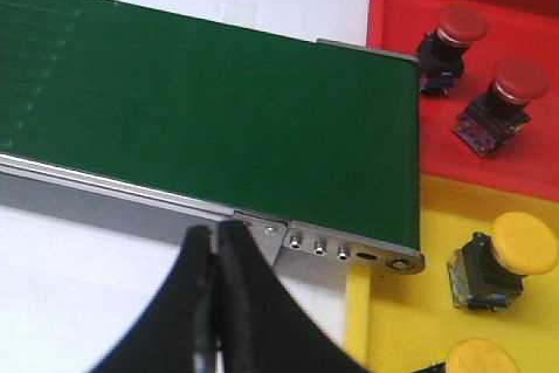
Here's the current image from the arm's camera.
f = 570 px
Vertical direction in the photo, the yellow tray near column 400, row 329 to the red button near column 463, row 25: up.
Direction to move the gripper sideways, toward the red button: right.
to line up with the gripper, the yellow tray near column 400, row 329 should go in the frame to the left.
